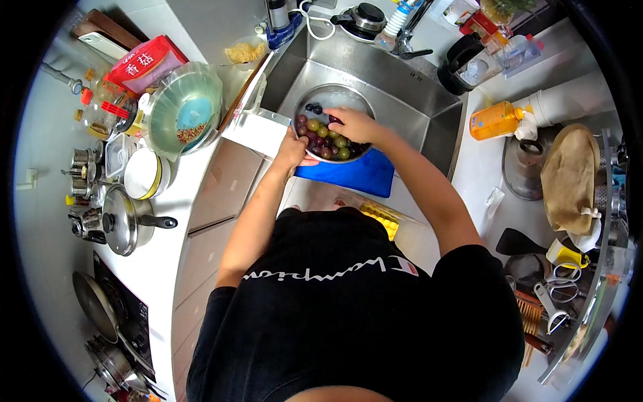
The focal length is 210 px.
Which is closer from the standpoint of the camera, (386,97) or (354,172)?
(354,172)

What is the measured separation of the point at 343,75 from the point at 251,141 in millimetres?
493

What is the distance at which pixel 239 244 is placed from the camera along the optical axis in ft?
0.976

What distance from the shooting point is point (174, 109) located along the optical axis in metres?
0.415

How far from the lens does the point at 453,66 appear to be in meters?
0.452

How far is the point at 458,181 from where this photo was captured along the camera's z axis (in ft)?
1.871

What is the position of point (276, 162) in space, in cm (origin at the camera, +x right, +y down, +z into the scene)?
(-9.3, -5.3, 36.1)

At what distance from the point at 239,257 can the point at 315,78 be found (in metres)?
0.713

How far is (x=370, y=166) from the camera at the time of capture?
0.517 meters

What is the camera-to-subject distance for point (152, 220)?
0.377 meters

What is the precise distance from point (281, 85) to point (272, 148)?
28.5 centimetres

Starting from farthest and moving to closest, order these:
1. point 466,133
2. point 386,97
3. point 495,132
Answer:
1. point 386,97
2. point 466,133
3. point 495,132

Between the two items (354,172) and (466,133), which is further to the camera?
(466,133)

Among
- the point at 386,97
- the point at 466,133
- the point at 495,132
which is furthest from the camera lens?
the point at 386,97

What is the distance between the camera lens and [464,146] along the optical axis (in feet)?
1.877

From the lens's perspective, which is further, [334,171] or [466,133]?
[466,133]

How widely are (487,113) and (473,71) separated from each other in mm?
153

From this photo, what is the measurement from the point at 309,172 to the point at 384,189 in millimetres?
191

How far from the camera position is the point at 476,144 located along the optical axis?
22.83 inches

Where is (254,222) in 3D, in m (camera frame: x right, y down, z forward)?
(-0.121, 0.049, 0.319)

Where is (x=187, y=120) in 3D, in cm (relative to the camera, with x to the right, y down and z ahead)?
(-37.7, -19.2, 43.3)

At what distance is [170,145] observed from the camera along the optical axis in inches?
15.86

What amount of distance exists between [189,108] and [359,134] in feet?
1.520
